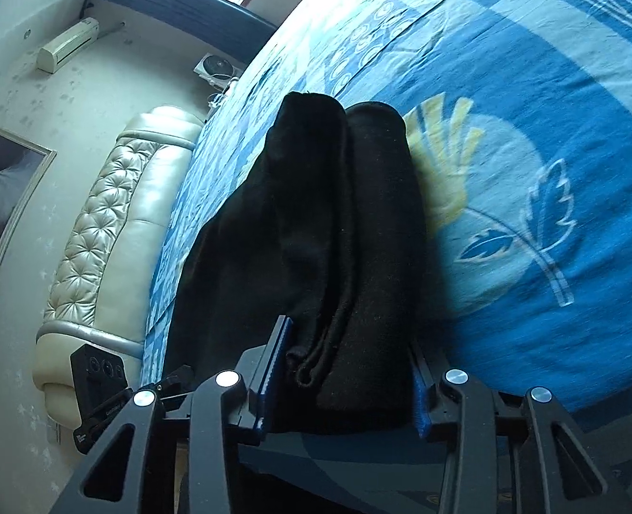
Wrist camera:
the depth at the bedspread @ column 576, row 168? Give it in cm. Around 7.6cm
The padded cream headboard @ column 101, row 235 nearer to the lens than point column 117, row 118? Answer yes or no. Yes
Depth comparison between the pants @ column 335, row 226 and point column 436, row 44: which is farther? Point column 436, row 44
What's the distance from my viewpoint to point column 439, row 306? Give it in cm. Around 11.8cm
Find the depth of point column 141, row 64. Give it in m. Around 2.035m
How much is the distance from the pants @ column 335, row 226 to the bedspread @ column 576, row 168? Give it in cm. Around 10.9cm
